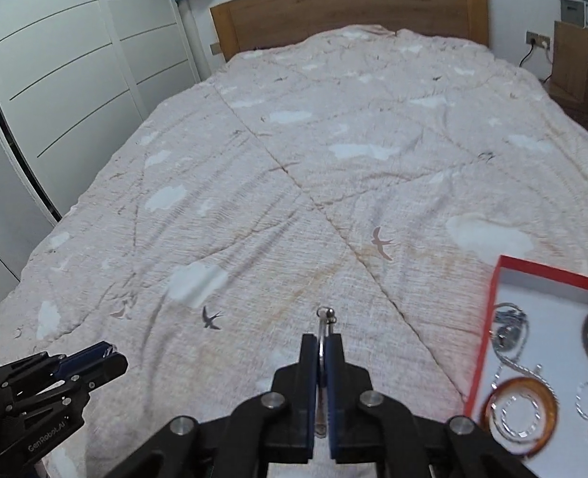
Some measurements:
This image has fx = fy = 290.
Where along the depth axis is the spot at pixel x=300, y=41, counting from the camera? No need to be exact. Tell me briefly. In camera coordinates, the spot at pixel x=300, y=41 has a depth of 142 centimetres.
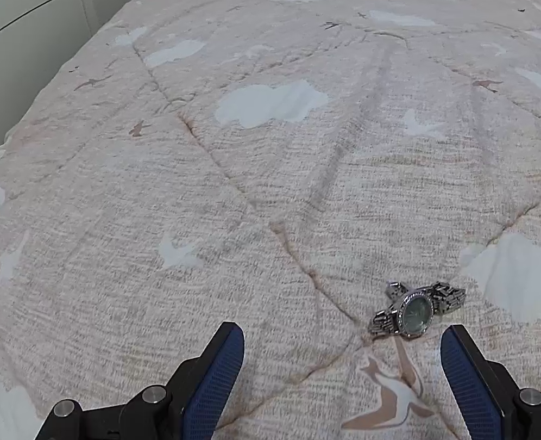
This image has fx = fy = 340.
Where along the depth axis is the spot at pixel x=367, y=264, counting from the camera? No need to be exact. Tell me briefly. In camera coordinates, the spot at pixel x=367, y=264 has a depth of 17 centimetres.
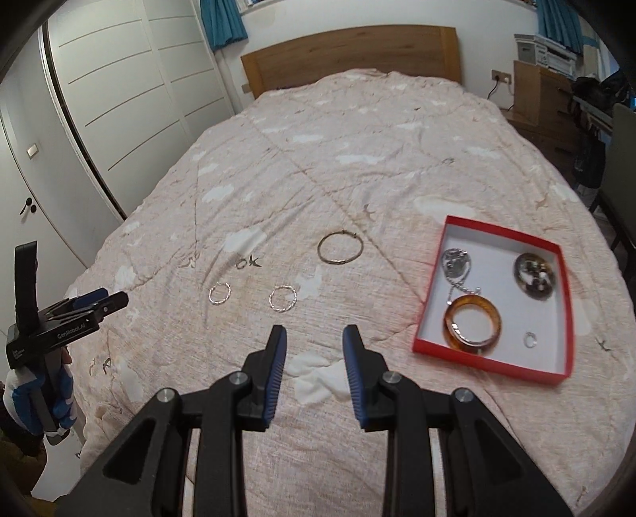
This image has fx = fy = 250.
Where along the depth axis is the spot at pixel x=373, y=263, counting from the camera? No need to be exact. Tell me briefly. In camera coordinates, the spot at pixel x=373, y=263 has a depth of 33 centimetres.
